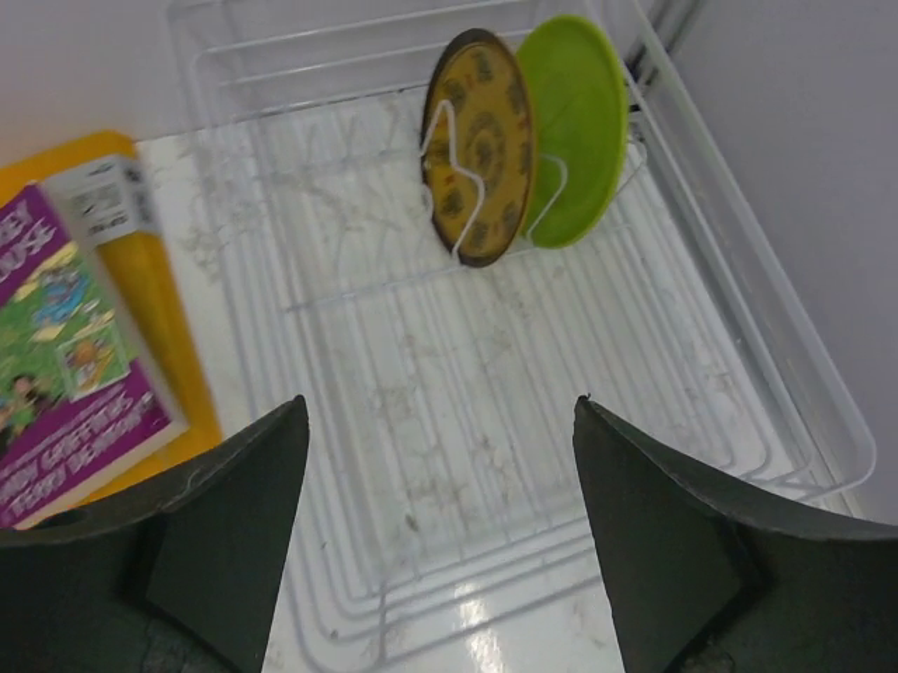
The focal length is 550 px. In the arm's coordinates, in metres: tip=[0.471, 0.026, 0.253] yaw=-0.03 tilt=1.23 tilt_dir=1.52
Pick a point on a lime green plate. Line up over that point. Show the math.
Lime green plate: pixel (568, 62)
Going straight down, the gripper lands at: (414, 492)
Offset right in the image ~ 0.092 m
Offset up in the image ~ 0.259 m
Image right, in the arm's axes = (cos(yaw), sin(yaw)) = (cos(-0.03), sin(-0.03)) = (1.000, -0.030)
Image up, in the arm's axes = (-sin(yaw), cos(yaw)) = (0.030, 1.000)
Move = offset right * image right + offset up * image up = 0.092 * (1.000, -0.030) + 0.259 * (0.030, 1.000) = (0.100, 0.256) m
Goal = tip + move = (0.471, 0.026) + (0.100, 0.256) = (0.571, 0.282) m
Length of the move = sqrt(0.100**2 + 0.256**2) = 0.275 m
Already lined up (within 0.02 m)? 0.275 >= 0.02, so no
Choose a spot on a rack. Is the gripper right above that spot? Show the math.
Rack: pixel (441, 372)
Going straight down, the gripper lands at: (414, 492)
Offset right in the image ~ 0.018 m
Offset up in the image ~ 0.085 m
Image right, in the arm's axes = (cos(yaw), sin(yaw)) = (cos(-0.03), sin(-0.03)) = (1.000, -0.030)
Image up, in the arm's axes = (-sin(yaw), cos(yaw)) = (0.030, 1.000)
Move = offset right * image right + offset up * image up = 0.018 * (1.000, -0.030) + 0.085 * (0.030, 1.000) = (0.021, 0.084) m
Goal = tip + move = (0.471, 0.026) + (0.021, 0.084) = (0.492, 0.110) m
Length of the move = sqrt(0.021**2 + 0.084**2) = 0.087 m
Lined up (within 0.02 m)? 0.087 >= 0.02, so no
